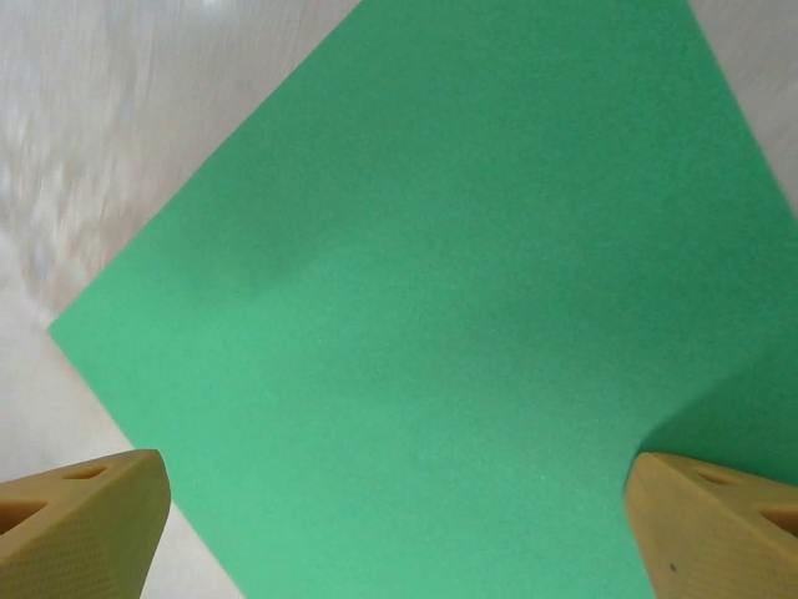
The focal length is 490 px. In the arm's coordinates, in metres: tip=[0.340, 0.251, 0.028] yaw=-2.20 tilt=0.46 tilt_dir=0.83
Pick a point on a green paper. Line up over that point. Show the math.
Green paper: pixel (469, 268)
Where the gripper would land: (434, 422)
Offset right in the image ≈ 0.006 m
Offset up in the image ≈ 0.038 m
Image right, in the arm's axes = (cos(yaw), sin(yaw)) = (cos(-2.20), sin(-2.20)) = (-0.589, -0.808)
Image up, in the arm's axes = (-sin(yaw), cos(yaw)) = (0.808, -0.589)
Move = offset right × image right + offset up × image up = 0.006 × (-0.589, -0.808) + 0.038 × (0.808, -0.589) = (0.027, -0.027) m
Target = tip + move = (0.340, 0.251) + (0.027, -0.027) = (0.367, 0.224) m
Length of the move = √(0.027² + (-0.027)²) = 0.038 m
Already lined up (within 0.02 m)? 0.038 ≥ 0.02, so no
